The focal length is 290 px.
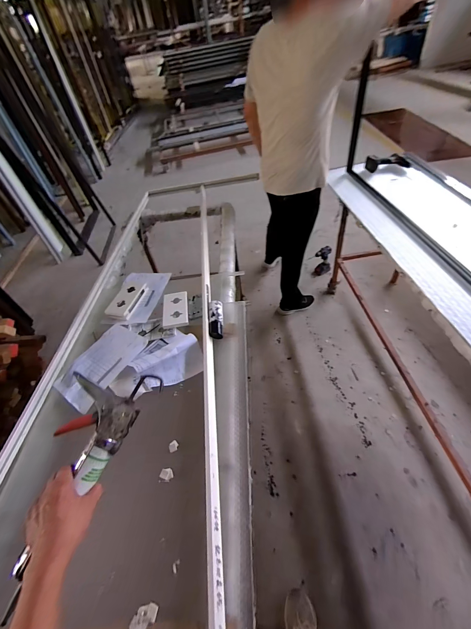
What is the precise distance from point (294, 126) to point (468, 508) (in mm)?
1849

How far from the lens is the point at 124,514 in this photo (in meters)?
0.648

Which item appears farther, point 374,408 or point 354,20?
point 374,408

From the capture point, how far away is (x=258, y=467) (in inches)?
58.29

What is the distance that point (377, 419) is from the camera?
1.550m

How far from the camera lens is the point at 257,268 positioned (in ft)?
8.412

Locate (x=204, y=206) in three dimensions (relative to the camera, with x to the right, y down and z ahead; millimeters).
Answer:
(-176, -612, 1629)

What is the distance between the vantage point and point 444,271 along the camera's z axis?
105.6 cm

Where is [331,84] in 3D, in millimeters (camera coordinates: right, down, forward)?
(397, -946, 1184)

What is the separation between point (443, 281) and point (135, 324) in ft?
3.740

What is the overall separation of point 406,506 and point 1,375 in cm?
192.7

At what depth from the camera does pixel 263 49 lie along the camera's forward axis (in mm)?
1162

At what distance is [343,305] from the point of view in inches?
86.04

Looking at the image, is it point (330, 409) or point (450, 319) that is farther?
point (330, 409)

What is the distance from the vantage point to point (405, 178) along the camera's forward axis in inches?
61.99

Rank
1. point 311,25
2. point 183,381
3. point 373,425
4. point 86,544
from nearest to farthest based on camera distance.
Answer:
point 86,544 → point 183,381 → point 311,25 → point 373,425

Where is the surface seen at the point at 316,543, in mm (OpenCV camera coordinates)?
(355, 997, 1255)

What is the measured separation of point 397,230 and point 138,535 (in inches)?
54.36

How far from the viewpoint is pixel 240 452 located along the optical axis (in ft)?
2.377

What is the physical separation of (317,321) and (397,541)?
125.1 centimetres

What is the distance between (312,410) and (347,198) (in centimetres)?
118.2

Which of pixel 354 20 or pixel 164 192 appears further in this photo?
pixel 164 192

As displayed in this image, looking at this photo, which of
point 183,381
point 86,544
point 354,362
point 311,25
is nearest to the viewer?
point 86,544
